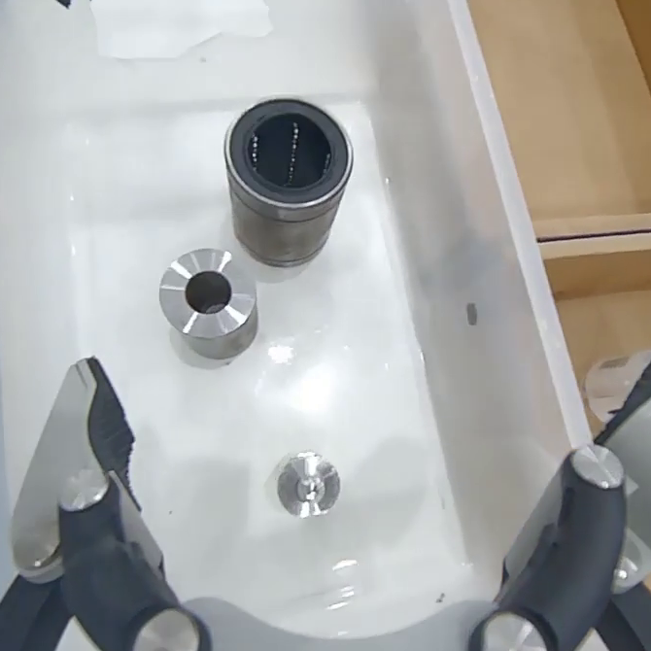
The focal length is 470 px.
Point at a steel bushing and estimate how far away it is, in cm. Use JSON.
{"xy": [288, 156], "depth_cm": 21.6}
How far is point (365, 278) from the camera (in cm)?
25.3
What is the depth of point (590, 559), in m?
0.071
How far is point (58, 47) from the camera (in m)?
0.203
